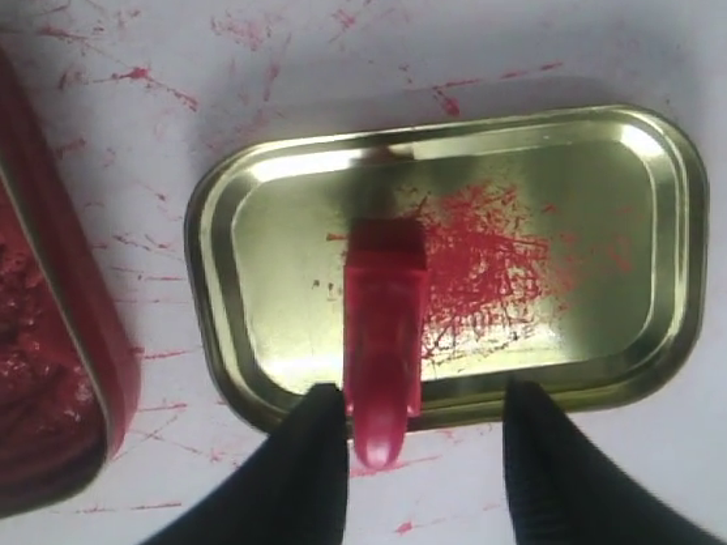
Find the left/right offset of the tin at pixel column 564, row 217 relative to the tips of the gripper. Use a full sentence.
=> The side offset from the fingertips to the tin at pixel column 564, row 217 works out to 1.5 in right.
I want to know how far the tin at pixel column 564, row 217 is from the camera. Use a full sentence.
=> The z-distance from the camera to the tin at pixel column 564, row 217 is 7.0 in.
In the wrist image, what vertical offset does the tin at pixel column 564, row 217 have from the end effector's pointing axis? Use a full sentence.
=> The TCP, moving up or down in the tool frame to center on the tin at pixel column 564, row 217, needs to go 0.8 in up.
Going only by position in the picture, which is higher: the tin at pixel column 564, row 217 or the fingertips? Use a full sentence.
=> The tin at pixel column 564, row 217 is higher in the picture.
